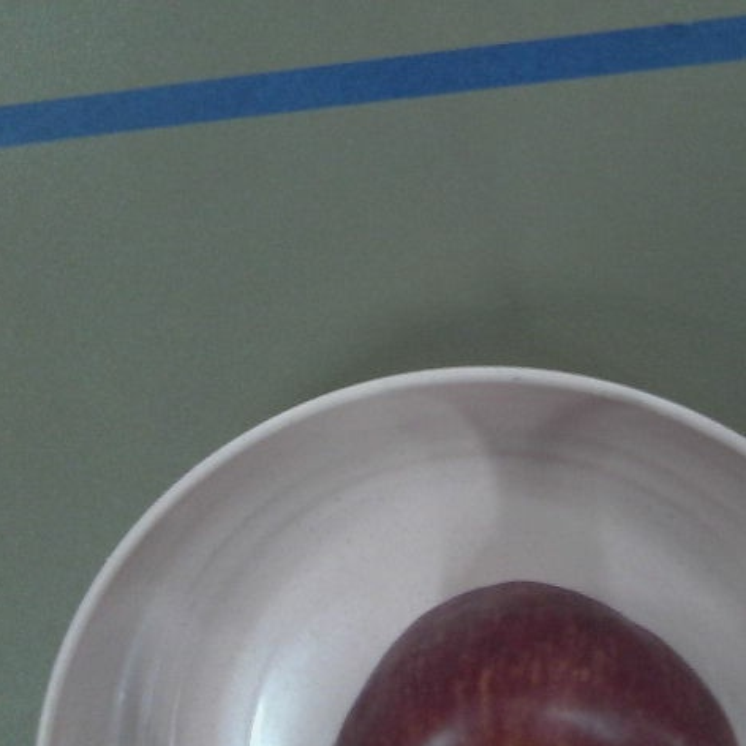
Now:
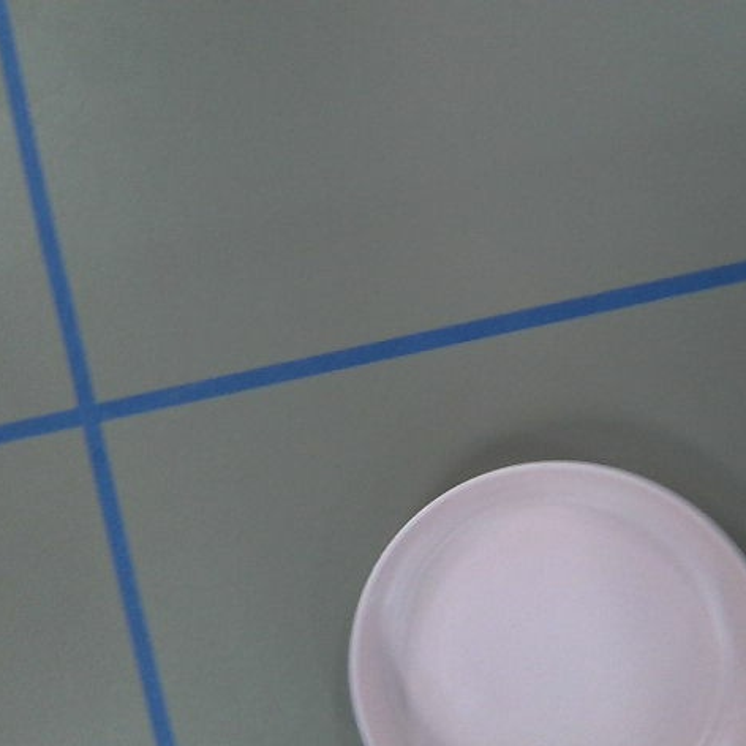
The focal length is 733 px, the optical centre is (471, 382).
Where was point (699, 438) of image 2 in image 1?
out of view
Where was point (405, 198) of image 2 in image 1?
out of view
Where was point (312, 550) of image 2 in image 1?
[35, 494]
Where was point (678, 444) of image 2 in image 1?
out of view
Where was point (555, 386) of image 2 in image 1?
[569, 211]
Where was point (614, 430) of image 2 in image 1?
[682, 320]
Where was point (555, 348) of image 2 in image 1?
[580, 129]
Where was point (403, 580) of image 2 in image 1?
[195, 583]
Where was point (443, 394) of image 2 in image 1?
[330, 203]
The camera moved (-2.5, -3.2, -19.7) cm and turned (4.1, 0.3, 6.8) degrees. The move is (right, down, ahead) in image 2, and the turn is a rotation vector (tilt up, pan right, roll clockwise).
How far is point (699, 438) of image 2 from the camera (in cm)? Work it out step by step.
In image 1: out of view, so can't triangulate
Depth by eye ≈ 36.8 cm
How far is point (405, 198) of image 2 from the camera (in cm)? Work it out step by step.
In image 1: out of view, so can't triangulate
Depth by eye ≈ 38.0 cm
